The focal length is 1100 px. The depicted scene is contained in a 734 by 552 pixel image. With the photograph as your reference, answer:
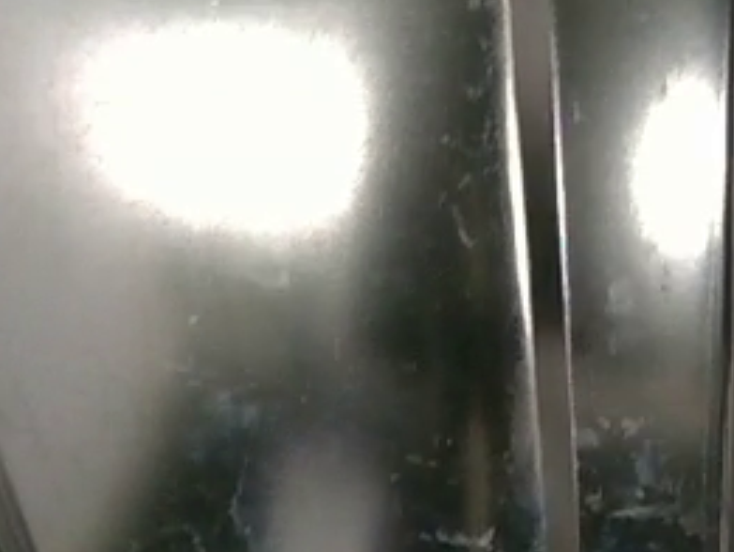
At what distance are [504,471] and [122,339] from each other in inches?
2.37

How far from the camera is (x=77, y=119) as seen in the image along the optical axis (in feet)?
0.508

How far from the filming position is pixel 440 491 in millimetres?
171

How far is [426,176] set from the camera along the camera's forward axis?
5.94 inches

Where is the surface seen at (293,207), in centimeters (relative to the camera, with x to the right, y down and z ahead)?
(-0.9, -0.9, 15.5)

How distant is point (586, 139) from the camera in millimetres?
145

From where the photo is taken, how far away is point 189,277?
16.2 cm

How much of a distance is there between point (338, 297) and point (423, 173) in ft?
0.073

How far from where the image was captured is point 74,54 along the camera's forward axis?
0.497 ft

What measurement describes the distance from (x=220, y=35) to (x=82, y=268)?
4.0 centimetres

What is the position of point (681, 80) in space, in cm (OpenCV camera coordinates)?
(4.0, -2.5, 14.0)

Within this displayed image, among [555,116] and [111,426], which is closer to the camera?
[555,116]

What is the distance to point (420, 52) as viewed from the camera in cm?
14.4

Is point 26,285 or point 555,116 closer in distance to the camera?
point 555,116

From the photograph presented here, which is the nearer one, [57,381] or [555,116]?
[555,116]

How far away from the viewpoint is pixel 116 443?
17.5 centimetres

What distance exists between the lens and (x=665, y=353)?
15.5 cm

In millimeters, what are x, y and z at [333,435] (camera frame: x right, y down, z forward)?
(-5, 24, 169)

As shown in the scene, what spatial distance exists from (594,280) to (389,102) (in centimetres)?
3.7

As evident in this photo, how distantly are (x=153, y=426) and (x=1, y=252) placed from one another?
33 mm
